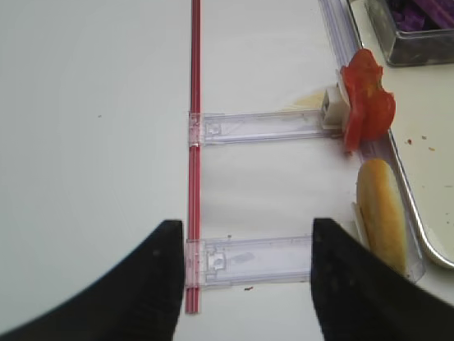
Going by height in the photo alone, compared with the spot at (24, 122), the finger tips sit lower.
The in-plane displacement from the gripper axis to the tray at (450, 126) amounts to 20.4 cm right and 5.0 cm down.
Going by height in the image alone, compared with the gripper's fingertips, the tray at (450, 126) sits higher.
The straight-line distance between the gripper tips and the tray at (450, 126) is 34.8 cm.
